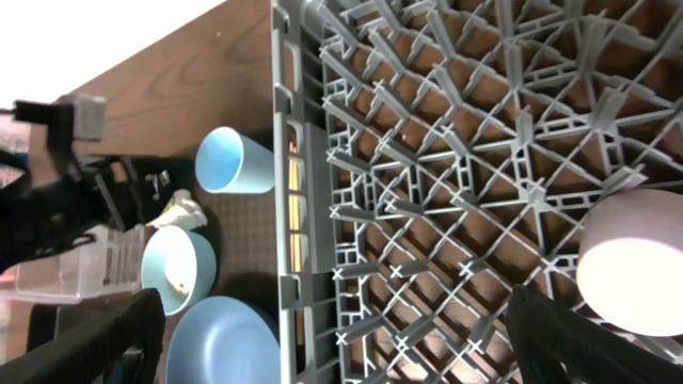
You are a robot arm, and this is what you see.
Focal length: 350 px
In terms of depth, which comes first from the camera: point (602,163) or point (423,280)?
point (602,163)

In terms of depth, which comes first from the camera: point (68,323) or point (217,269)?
point (217,269)

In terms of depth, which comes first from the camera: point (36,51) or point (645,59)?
point (645,59)

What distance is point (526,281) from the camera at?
~29.6cm

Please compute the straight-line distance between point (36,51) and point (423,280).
~82.2cm

